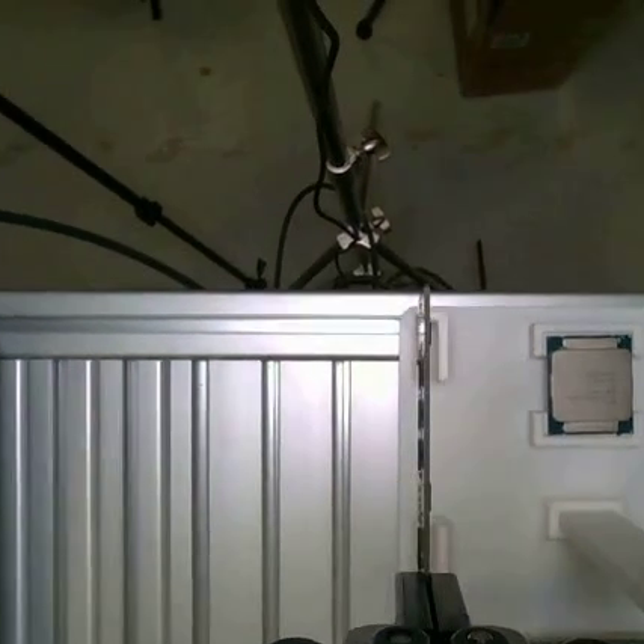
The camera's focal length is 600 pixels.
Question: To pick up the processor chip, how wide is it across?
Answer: 0.04 metres

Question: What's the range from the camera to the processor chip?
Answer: 0.31 metres

